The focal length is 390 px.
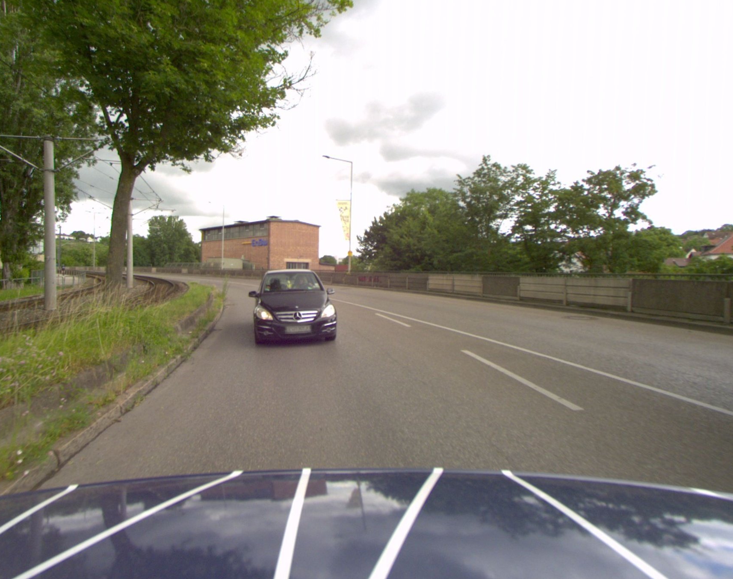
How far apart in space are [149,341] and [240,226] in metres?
63.6

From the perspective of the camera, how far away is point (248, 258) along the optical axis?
63648 mm

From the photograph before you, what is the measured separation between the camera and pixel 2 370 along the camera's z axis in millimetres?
3643

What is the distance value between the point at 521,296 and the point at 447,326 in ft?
18.5

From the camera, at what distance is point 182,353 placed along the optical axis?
6893mm

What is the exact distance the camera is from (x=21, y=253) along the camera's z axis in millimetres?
24138

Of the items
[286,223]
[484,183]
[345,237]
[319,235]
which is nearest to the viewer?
[484,183]

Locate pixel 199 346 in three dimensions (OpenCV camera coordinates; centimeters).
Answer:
(-365, 124, 808)

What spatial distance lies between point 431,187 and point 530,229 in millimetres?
22759

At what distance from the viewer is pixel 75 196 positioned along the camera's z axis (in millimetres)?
25537

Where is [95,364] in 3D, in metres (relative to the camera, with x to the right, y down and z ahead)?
(-3.63, 1.00, 4.76)

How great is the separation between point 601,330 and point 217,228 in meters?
69.9

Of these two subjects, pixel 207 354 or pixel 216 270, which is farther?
pixel 216 270

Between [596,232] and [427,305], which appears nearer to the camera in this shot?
[427,305]

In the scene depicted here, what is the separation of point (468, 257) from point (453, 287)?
1260 cm

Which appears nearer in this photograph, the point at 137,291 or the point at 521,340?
the point at 521,340

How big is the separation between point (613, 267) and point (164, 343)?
65.0 feet

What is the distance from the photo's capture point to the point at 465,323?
11.5 metres

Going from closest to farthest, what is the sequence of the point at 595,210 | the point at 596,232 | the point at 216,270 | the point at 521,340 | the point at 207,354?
the point at 207,354
the point at 521,340
the point at 596,232
the point at 595,210
the point at 216,270

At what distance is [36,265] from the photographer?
34.5 metres

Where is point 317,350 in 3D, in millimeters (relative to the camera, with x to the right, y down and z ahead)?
(-1058, 1255, 8076)

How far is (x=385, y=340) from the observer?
9.04m

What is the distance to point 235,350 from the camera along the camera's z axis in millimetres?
8120
